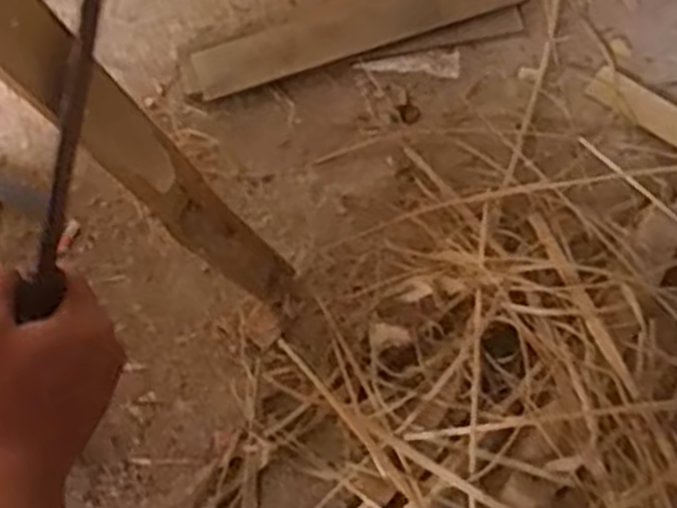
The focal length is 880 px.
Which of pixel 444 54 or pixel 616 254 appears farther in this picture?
pixel 444 54

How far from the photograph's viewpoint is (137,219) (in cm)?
79.1

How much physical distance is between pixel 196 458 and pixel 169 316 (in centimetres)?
12.4

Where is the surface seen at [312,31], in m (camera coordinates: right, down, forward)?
(-0.025, -0.215, 0.842)

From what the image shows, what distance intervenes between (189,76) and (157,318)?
0.752 feet

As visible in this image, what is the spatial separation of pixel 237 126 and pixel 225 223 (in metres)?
0.20

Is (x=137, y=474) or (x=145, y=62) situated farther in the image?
(x=145, y=62)

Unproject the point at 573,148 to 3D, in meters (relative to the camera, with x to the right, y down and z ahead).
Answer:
(0.210, -0.095, 0.804)

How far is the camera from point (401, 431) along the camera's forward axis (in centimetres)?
69.3

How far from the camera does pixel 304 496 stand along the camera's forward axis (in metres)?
0.72

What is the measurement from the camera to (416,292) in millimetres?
740

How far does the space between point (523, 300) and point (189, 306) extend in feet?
0.93

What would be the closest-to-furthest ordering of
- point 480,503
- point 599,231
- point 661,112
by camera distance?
point 480,503 → point 599,231 → point 661,112

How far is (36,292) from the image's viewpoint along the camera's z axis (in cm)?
43.8

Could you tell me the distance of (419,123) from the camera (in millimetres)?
829

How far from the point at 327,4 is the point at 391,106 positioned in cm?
12.3

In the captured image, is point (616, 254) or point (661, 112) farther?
point (661, 112)

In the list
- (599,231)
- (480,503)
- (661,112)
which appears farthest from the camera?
(661,112)

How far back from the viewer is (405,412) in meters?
0.71

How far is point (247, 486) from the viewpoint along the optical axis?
2.374ft

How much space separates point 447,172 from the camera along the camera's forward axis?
813 mm

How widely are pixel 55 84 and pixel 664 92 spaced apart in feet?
2.02

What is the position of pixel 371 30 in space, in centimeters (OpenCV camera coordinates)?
(3.1, -21.6, 84.2)
